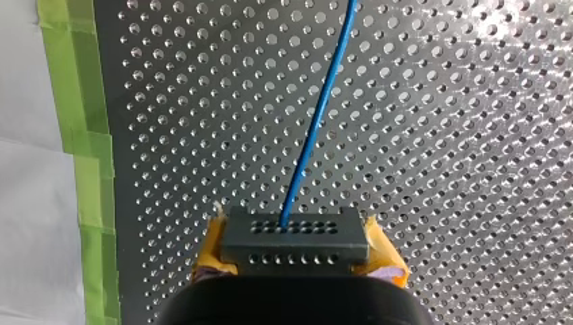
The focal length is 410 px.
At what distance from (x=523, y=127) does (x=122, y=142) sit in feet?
1.226

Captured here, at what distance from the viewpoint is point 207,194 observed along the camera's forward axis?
0.415 metres

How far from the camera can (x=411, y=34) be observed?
34.0cm

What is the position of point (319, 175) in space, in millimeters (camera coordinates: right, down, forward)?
(31, 1, 397)

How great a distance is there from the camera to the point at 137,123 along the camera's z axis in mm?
390

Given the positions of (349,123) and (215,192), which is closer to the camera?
(349,123)

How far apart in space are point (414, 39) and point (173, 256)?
0.326m

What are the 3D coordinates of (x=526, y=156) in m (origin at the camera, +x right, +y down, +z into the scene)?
(0.218, -0.016, 0.374)

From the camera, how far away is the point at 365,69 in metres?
0.354

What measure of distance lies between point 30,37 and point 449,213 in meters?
0.424

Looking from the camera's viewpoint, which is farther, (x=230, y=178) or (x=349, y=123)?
(x=230, y=178)

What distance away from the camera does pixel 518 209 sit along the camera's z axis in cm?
39.6

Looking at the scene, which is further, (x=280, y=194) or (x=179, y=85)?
(x=280, y=194)

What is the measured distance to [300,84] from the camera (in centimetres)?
36.3

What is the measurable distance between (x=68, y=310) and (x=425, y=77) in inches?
18.93

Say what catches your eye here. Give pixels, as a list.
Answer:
- connector (293, 237)

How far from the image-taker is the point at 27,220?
1.476 feet

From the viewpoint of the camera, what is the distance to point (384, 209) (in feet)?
1.334
